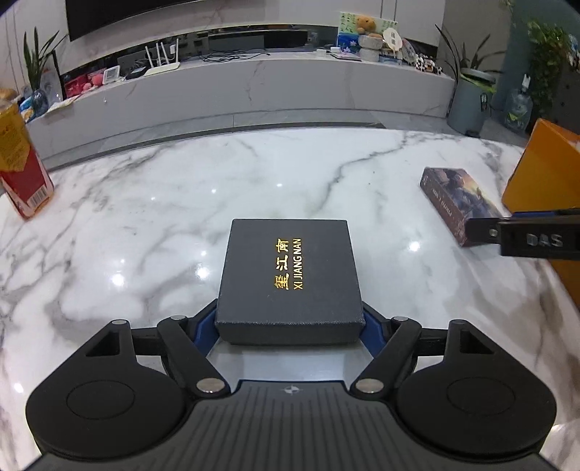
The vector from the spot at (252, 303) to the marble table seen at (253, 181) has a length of 15.0 centimetres.
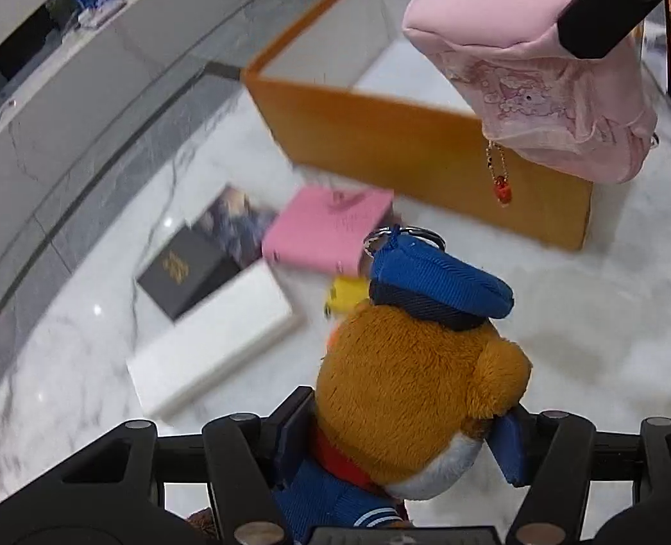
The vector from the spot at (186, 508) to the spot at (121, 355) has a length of 16.5 centimetres.
